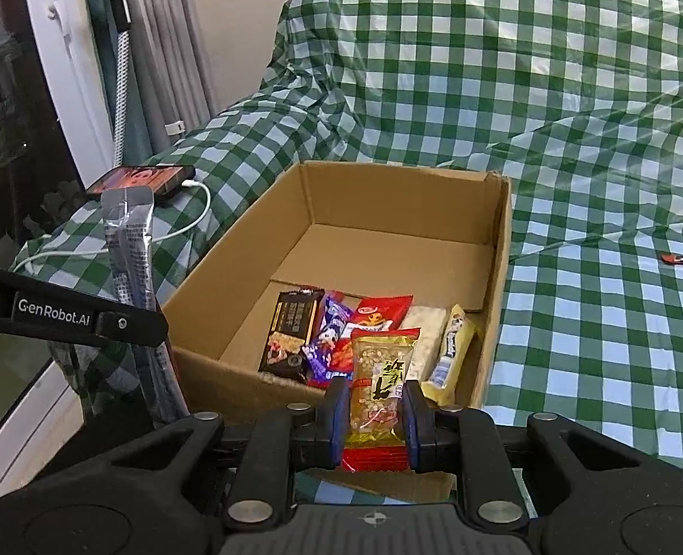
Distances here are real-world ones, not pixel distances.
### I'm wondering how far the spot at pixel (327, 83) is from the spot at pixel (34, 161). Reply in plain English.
Taking depth into account, the spot at pixel (34, 161) and the spot at pixel (327, 83) are 1091 millimetres apart.

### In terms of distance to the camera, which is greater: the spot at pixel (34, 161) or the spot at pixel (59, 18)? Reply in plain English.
In this photo, of the spot at pixel (34, 161) and the spot at pixel (59, 18), the more distant one is the spot at pixel (34, 161).

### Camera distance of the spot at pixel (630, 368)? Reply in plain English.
The spot at pixel (630, 368) appears at a camera distance of 366 millimetres.

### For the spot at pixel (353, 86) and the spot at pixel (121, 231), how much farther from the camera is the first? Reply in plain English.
The depth of the spot at pixel (353, 86) exceeds that of the spot at pixel (121, 231) by 546 millimetres.

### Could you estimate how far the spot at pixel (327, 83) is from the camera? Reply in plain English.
Along the camera's viewing axis, the spot at pixel (327, 83) is 766 millimetres out.

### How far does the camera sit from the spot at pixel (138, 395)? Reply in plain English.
The spot at pixel (138, 395) is at a depth of 419 millimetres.

